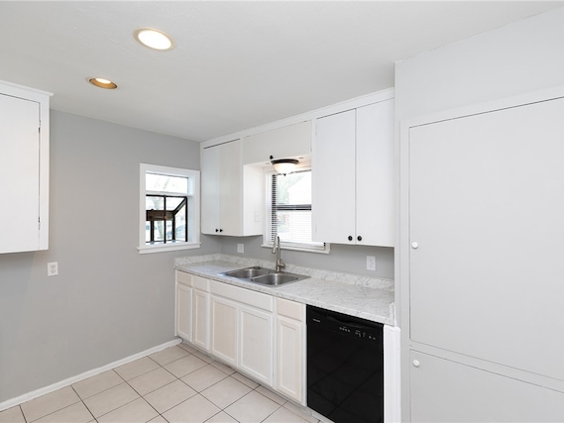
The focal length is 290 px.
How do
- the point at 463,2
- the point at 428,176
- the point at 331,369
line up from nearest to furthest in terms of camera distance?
the point at 463,2 < the point at 428,176 < the point at 331,369

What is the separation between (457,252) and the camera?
4.93ft

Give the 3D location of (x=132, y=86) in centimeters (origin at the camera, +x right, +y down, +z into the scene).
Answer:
(-107, -89, 213)

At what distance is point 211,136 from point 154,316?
214cm

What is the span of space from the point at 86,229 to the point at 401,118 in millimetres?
2870

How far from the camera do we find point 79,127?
9.09 feet

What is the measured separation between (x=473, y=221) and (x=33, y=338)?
134 inches

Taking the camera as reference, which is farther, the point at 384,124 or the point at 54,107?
the point at 54,107

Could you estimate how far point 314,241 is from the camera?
2541mm

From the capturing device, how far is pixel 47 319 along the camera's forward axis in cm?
260

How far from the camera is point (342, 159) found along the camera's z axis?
2345 millimetres

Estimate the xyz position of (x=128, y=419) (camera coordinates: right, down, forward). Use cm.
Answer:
(-114, 154, 220)

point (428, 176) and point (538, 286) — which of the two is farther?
point (428, 176)

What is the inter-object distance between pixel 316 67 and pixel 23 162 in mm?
2175

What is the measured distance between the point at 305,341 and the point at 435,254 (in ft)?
3.79

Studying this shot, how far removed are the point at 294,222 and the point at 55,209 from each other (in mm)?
2209

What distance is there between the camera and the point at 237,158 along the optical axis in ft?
10.7

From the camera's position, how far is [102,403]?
7.86 feet

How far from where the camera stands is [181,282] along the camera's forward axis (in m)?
3.38

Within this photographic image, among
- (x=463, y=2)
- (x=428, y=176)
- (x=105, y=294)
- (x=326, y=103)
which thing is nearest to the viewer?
(x=463, y=2)

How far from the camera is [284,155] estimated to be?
9.05ft

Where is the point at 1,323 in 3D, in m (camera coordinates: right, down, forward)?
(-2.22, 0.89, 2.38)

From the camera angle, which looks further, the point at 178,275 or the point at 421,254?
the point at 178,275
